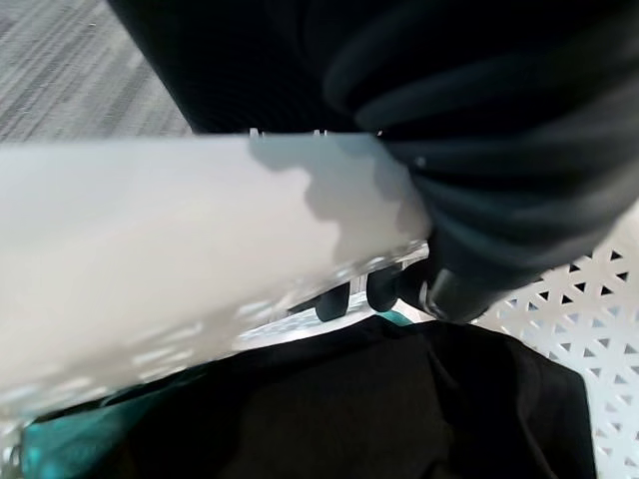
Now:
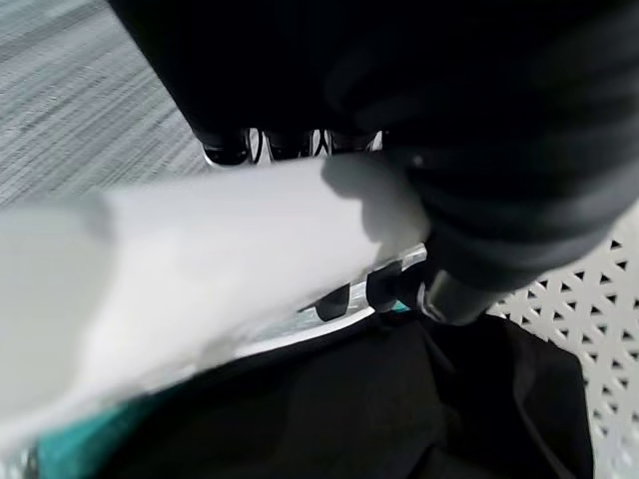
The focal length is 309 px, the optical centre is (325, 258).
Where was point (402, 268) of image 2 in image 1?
on the gripper
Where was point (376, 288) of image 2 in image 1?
on the gripper
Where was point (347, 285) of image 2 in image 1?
on the gripper
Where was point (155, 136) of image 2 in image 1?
hidden
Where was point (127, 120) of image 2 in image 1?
hidden
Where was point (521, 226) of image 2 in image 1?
on the gripper
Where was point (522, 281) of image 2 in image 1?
on the gripper
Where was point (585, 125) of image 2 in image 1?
on the gripper
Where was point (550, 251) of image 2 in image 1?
on the gripper
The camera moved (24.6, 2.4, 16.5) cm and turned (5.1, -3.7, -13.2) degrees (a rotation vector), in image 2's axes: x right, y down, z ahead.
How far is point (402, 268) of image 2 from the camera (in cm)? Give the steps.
Same point in image 1: it moves with the camera, so can't triangulate
Depth ≈ 10.2 cm
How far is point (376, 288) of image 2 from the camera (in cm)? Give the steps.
Same point in image 1: it moves with the camera, so can't triangulate
Depth ≈ 10.5 cm
